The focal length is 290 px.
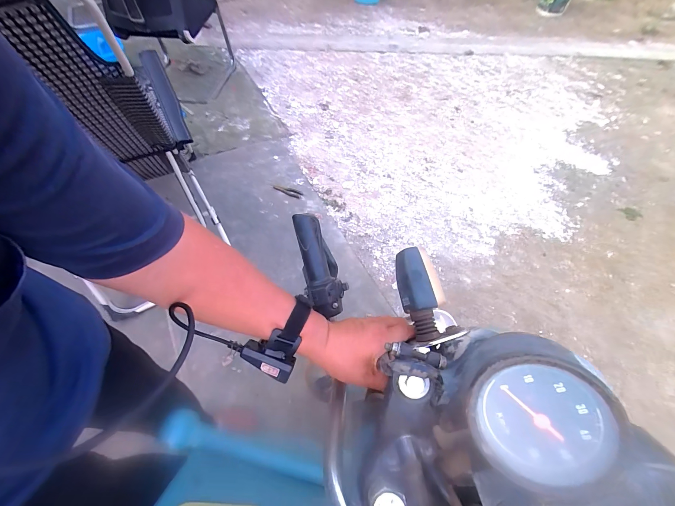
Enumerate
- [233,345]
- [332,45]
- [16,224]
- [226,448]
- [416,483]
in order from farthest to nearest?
1. [332,45]
2. [226,448]
3. [233,345]
4. [416,483]
5. [16,224]

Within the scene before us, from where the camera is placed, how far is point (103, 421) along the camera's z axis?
535 millimetres

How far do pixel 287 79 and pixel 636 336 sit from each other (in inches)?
100.58

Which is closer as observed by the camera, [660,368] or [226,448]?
[226,448]

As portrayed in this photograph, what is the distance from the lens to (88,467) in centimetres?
51.5

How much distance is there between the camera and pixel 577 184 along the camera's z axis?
60.45 inches

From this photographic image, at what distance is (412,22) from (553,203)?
1.64m

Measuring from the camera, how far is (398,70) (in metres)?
2.07

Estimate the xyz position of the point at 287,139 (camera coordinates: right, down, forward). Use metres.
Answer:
(-0.308, -0.707, 1.770)

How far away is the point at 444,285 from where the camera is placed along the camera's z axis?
4.081 feet

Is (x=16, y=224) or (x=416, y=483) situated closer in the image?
(x=16, y=224)

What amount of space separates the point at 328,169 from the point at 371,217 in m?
0.41

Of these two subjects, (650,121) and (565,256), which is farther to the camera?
(650,121)

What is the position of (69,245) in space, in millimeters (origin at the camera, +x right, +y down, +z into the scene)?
(-195, -6, 208)

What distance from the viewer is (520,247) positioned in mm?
1317

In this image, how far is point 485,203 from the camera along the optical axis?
1455 millimetres

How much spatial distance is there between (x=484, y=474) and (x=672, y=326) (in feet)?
4.99

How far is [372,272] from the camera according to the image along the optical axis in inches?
50.21

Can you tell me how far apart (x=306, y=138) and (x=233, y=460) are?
1.68 m

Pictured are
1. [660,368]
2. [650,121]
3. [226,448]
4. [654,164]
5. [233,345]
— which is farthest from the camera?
[650,121]

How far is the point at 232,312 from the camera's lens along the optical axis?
31.4 centimetres

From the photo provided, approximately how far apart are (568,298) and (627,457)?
130.0 cm

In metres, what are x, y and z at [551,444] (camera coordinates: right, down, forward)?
(0.145, 0.130, 0.194)
